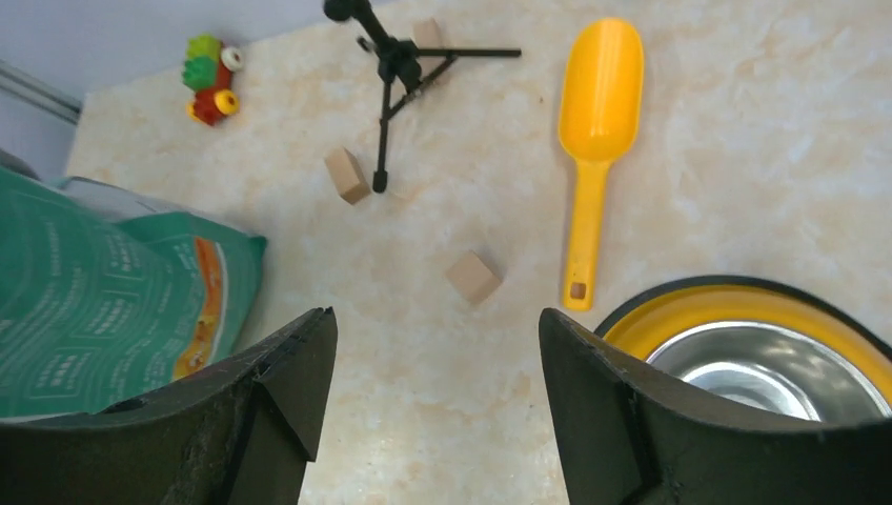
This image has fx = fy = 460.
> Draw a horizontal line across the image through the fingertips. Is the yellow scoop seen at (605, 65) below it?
No.
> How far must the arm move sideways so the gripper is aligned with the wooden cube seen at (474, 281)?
Right 27 mm.
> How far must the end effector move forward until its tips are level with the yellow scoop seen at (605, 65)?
About 255 mm.
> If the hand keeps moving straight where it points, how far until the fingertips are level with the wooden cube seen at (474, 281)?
About 138 mm.
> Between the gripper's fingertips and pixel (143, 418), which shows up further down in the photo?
Pixel (143, 418).
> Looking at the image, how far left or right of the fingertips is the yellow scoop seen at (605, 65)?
Right 127 mm.
